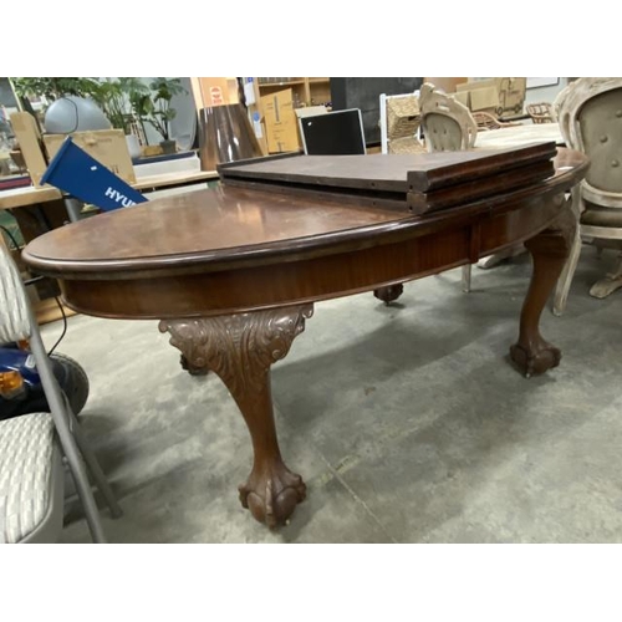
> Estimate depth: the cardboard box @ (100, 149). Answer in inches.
The depth is 98.1 inches.
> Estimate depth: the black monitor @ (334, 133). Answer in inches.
The depth is 118.6 inches.
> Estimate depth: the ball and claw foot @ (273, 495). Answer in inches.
The depth is 49.7 inches.
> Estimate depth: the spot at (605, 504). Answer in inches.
The depth is 50.2 inches.
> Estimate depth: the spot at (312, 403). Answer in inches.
The depth is 69.9 inches.
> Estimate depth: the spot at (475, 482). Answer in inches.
The depth is 54.4 inches.
